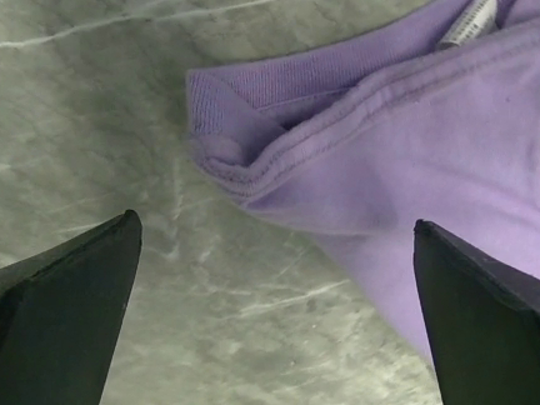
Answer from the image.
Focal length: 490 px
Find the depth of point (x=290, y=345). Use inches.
approximately 9.4 in

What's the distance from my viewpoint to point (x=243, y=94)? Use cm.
approximately 15.5 cm

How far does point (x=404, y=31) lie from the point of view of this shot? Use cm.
approximately 15.5 cm

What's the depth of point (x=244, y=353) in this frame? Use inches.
approximately 9.3 in

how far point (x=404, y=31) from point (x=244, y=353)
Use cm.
approximately 16.0 cm

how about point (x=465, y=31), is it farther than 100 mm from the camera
yes

